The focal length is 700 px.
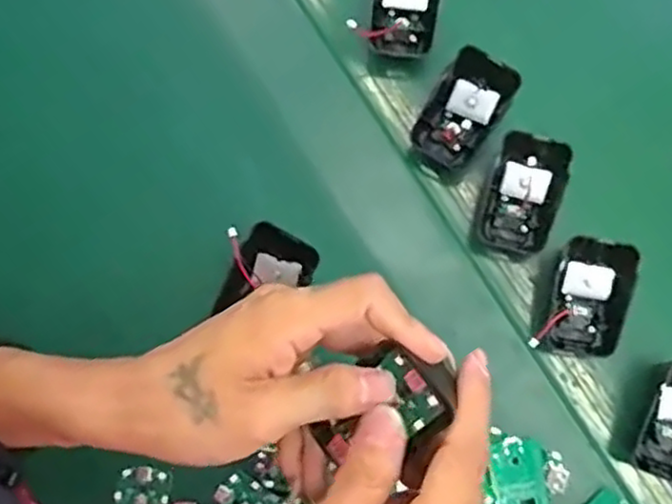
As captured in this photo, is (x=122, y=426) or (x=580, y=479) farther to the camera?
(x=580, y=479)

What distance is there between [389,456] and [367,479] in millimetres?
13

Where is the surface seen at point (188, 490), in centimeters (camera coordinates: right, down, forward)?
(-8.7, 14.0, 41.2)

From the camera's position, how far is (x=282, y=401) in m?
0.278

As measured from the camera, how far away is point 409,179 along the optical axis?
447 mm

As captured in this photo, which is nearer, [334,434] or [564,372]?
[334,434]

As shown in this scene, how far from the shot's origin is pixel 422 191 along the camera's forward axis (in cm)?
44.5

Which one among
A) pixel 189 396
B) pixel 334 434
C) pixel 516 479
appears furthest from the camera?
pixel 516 479

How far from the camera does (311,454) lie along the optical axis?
0.319 metres

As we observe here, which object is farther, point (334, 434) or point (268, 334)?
point (334, 434)

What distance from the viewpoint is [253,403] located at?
275 millimetres

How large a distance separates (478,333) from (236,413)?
0.200 metres

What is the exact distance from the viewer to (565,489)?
1.310 ft

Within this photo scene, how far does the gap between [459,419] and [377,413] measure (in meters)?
0.034

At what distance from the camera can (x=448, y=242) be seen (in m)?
0.432

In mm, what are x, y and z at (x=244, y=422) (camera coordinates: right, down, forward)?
(-36, 67, 274)

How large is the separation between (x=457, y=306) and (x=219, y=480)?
0.176 metres

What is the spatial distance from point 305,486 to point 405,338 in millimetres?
89

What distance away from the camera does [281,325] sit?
0.277 metres

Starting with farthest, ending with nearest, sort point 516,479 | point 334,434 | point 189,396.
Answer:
point 516,479
point 334,434
point 189,396

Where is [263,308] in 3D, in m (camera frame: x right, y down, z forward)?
(-0.029, 0.023, 0.286)

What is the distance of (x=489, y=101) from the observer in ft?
1.437
